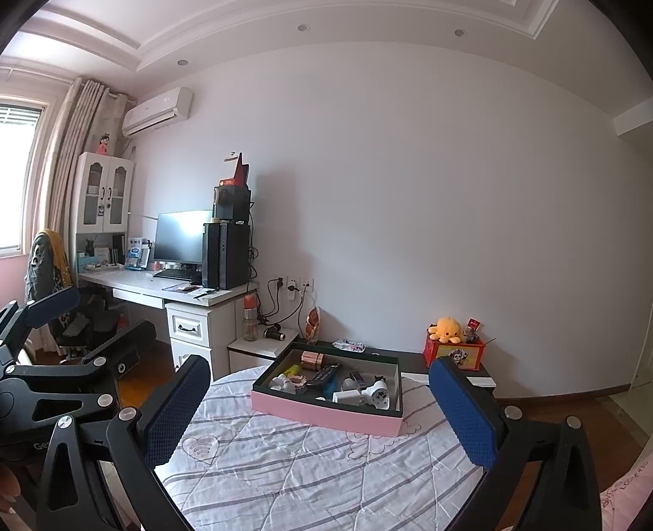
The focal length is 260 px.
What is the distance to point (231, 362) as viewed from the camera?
4.338 feet

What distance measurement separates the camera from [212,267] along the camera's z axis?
1.34 m

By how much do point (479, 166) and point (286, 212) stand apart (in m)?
1.26

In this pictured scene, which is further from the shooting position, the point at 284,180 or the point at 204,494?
the point at 284,180

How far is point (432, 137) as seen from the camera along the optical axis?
4.592 ft

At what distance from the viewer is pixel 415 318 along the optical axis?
1.48 metres

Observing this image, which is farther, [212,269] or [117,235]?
[117,235]

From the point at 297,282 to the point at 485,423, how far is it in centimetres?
156.7

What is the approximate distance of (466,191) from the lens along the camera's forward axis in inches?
54.41

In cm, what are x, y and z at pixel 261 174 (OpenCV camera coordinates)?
(-42.0, -60.5, 162.4)

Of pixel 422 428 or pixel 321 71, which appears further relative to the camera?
pixel 321 71

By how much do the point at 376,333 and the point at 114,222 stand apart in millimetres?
2374

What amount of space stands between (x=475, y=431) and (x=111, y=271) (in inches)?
95.25

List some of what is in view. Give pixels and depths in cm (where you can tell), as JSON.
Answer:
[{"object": "window", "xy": [9, 171]}, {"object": "pink tray", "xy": [323, 411], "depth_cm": 40.5}, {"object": "monitor", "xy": [181, 237], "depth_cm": 158.9}]

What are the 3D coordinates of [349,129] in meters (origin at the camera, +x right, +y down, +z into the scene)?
(0.150, -0.865, 1.498)

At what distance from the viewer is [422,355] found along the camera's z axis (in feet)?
4.74

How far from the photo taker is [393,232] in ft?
4.88

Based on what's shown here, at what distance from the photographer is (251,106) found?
5.313ft
